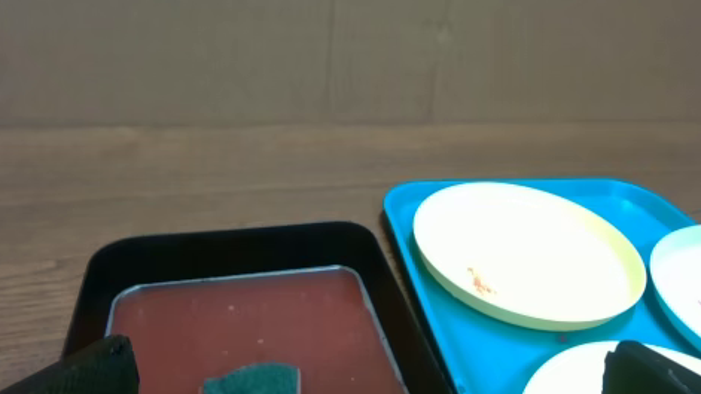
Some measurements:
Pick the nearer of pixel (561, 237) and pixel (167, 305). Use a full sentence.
Between pixel (561, 237) and pixel (167, 305), the lens is nearest to pixel (167, 305).
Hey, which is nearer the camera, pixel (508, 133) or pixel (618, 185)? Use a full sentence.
Of pixel (508, 133) and pixel (618, 185), the shallower in depth is pixel (618, 185).
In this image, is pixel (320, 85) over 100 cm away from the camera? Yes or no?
No
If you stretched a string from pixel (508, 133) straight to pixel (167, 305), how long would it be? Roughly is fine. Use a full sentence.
The segment joining pixel (508, 133) and pixel (167, 305) has a length of 50 cm.
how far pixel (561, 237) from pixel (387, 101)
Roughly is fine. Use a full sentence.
distance from pixel (561, 237) to pixel (387, 101) is roughly 30 cm
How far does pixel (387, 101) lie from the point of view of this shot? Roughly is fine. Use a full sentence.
From where the picture was taken, pixel (387, 101) is about 64 cm away.
